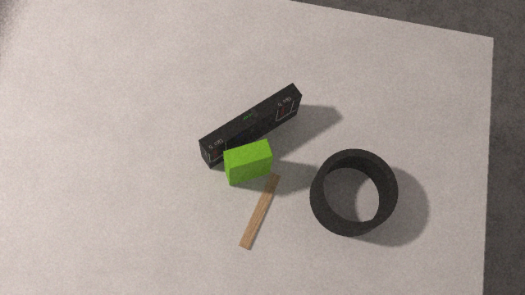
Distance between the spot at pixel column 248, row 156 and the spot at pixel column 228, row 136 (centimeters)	3.6
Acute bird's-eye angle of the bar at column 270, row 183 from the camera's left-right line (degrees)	66
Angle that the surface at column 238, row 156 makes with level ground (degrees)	0
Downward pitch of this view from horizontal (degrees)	71
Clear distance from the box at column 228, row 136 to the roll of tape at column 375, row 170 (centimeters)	7.5
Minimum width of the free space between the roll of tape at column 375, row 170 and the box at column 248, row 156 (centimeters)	5.3
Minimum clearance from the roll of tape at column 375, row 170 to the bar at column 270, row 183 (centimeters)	3.8
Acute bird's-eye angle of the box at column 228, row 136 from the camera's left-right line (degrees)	34
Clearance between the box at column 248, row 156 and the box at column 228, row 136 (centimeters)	1.0
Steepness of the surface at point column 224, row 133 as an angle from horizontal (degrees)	0
